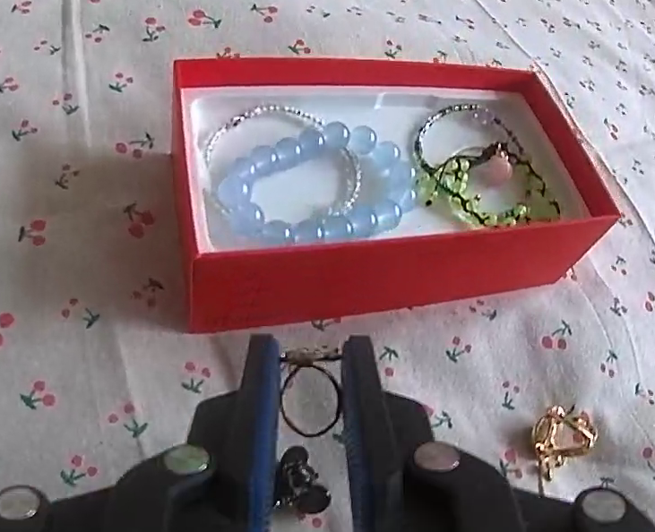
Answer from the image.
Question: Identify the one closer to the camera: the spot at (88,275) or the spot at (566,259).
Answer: spot at (88,275)

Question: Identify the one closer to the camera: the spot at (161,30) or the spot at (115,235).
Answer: spot at (115,235)

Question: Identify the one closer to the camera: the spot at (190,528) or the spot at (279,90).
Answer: spot at (190,528)

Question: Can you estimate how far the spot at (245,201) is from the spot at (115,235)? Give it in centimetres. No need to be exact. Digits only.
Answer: 6

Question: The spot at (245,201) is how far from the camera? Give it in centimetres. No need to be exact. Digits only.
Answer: 19

